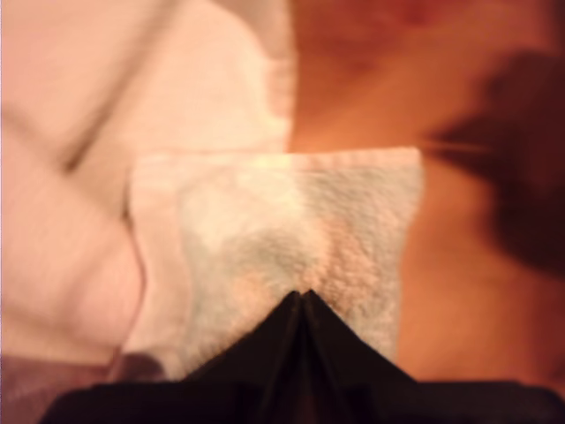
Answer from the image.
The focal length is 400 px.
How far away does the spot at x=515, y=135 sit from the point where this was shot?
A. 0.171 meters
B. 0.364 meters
A
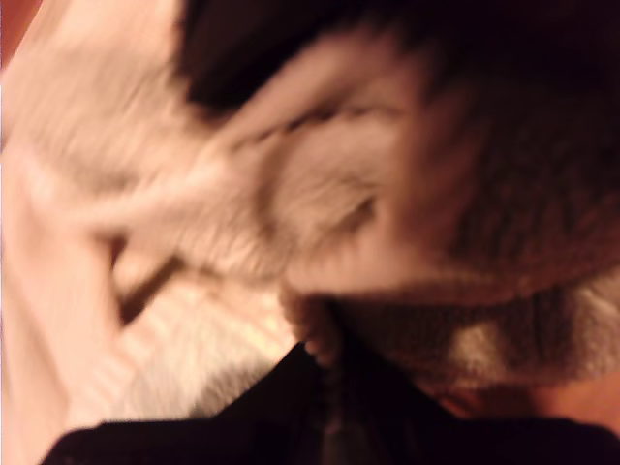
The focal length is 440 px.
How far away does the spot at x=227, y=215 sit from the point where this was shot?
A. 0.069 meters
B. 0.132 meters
B
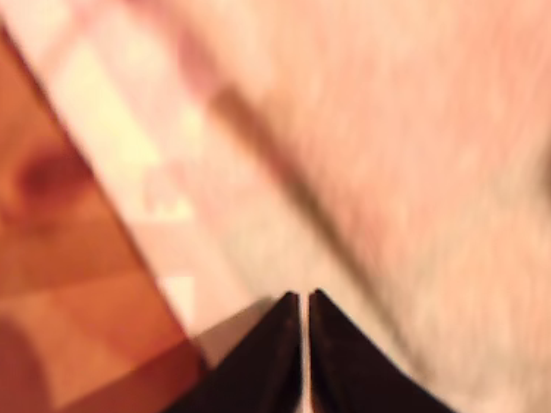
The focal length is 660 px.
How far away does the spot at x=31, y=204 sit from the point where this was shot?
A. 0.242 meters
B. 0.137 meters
B
